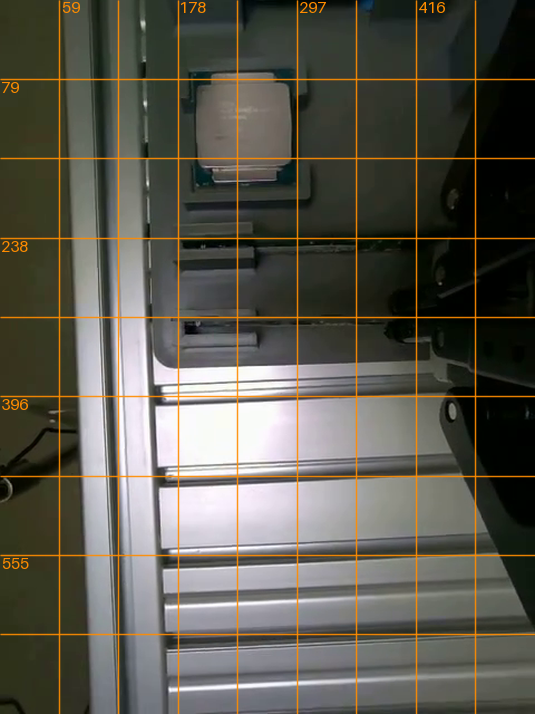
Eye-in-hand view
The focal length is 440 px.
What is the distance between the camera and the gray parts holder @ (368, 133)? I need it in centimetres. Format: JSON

{"result_cm": 20.3}

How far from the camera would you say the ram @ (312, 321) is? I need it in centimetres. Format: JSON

{"result_cm": 20.2}

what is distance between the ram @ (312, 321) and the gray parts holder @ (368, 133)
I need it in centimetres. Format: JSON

{"result_cm": 9.2}

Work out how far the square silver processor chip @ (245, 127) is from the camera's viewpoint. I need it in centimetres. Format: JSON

{"result_cm": 19.1}

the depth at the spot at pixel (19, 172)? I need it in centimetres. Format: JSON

{"result_cm": 103.6}

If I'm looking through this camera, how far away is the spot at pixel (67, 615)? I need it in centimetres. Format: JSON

{"result_cm": 106.3}

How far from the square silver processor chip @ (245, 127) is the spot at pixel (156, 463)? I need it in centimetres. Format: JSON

{"result_cm": 16.0}

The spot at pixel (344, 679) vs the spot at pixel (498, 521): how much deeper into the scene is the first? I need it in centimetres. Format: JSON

{"result_cm": 12.8}

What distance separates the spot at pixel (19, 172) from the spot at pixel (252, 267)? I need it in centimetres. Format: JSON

{"result_cm": 110.3}

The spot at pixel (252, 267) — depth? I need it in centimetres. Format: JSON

{"result_cm": 19.9}

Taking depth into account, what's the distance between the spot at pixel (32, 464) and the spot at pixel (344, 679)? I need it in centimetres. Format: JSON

{"result_cm": 34.4}

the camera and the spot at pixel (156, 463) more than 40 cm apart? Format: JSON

{"result": false}

